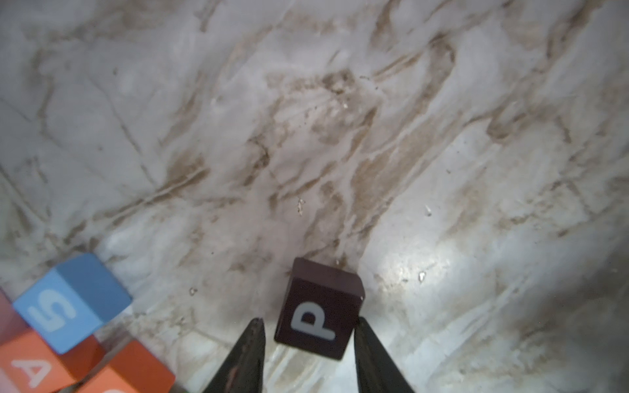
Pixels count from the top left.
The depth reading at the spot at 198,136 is 0.09 metres.
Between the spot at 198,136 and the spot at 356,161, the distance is 0.06 metres.
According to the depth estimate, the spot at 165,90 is 0.08 metres from the camera.
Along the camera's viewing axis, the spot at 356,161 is 0.09 metres out.
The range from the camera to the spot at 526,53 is 0.08 metres.
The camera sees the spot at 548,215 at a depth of 0.09 metres.
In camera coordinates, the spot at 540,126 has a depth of 0.08 metres.
